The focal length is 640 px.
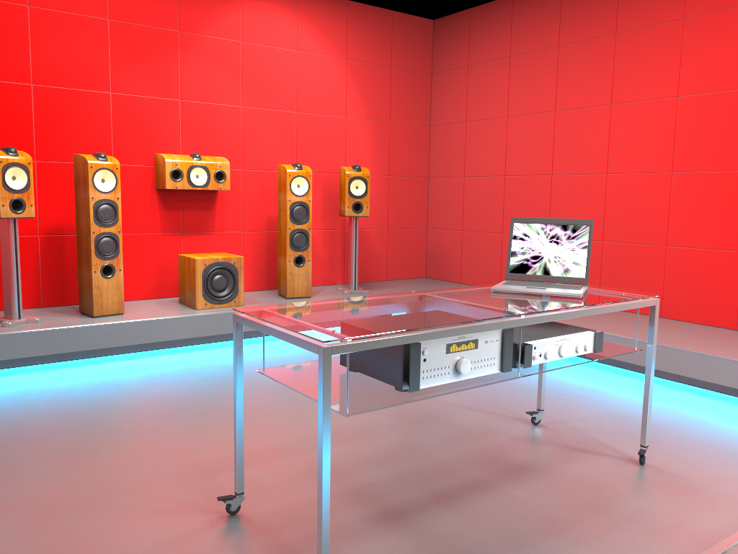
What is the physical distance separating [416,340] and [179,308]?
10.1 ft

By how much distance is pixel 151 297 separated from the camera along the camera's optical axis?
4.86m

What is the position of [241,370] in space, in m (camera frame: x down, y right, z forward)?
(0.30, -0.41, 2.06)

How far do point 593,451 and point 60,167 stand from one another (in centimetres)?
380

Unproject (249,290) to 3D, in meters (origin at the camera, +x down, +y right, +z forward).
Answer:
(0.11, -1.00, 5.33)

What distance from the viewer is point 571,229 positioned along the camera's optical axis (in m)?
2.65

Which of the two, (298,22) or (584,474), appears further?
(298,22)

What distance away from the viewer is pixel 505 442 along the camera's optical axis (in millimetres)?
2785

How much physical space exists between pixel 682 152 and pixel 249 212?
3244 millimetres

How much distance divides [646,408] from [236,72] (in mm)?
3933

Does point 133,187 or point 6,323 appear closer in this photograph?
point 6,323

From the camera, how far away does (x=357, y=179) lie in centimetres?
519

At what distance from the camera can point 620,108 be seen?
4613 mm

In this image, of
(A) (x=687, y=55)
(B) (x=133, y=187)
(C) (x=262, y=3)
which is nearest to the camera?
(A) (x=687, y=55)

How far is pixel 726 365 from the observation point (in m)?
3.34

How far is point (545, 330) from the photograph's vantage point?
237cm

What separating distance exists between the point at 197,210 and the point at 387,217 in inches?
73.9

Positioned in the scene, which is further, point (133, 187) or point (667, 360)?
point (133, 187)

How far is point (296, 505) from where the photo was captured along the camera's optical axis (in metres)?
2.19

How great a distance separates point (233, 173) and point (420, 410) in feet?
9.17

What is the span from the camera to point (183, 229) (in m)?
4.94

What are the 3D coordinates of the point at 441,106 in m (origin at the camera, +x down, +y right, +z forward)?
(-1.64, 0.69, 6.13)

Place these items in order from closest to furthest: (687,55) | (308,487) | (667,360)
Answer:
(308,487)
(667,360)
(687,55)
